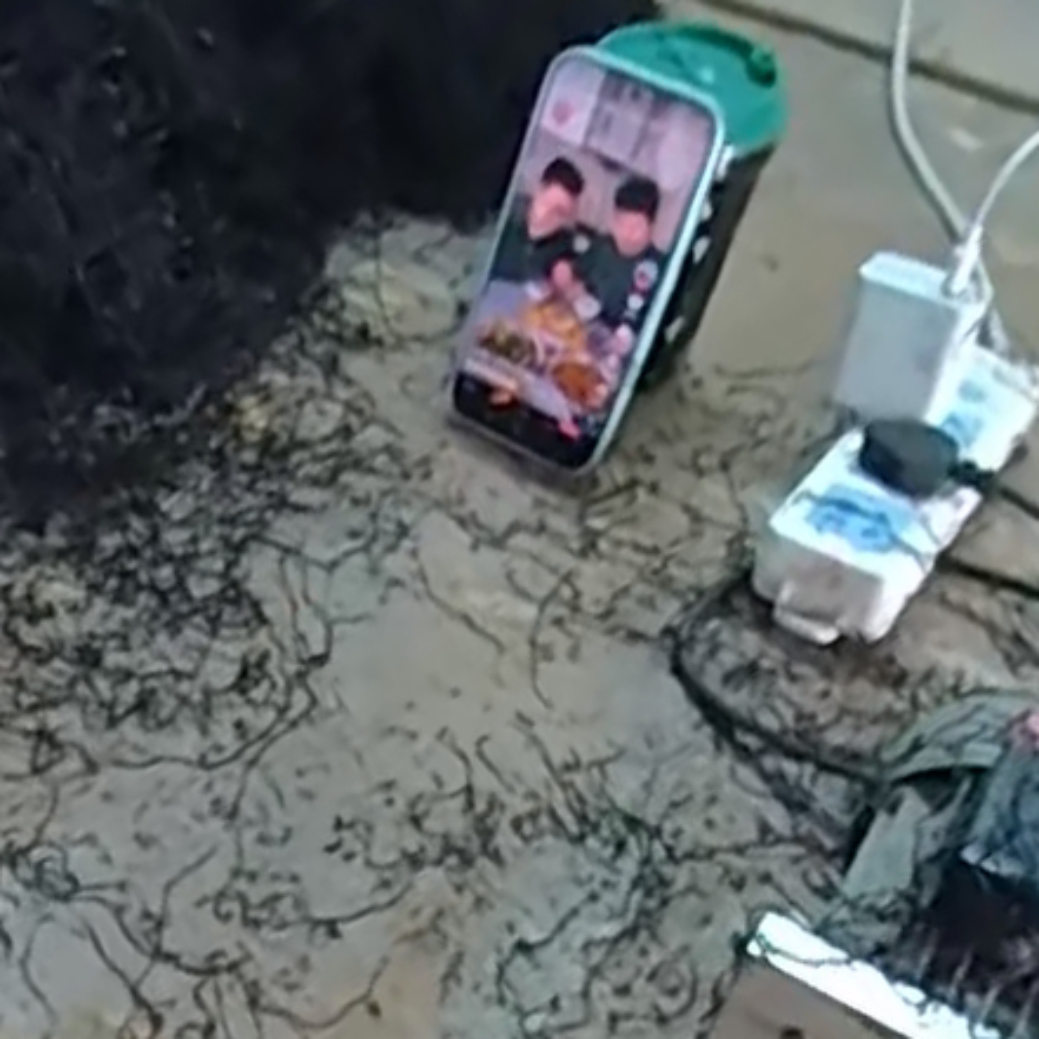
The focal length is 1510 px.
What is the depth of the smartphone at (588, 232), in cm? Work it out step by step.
Edges: (647, 73), (520, 453)
Real size parallel to the image plane ~ 16.4 cm
Size in pixels = sqrt((647 - 520)**2 + (453 - 73)**2) = 401 px
Depth = focal length * real size / size in pixels = 1510 * 16.4 / 401 = 61.8 cm
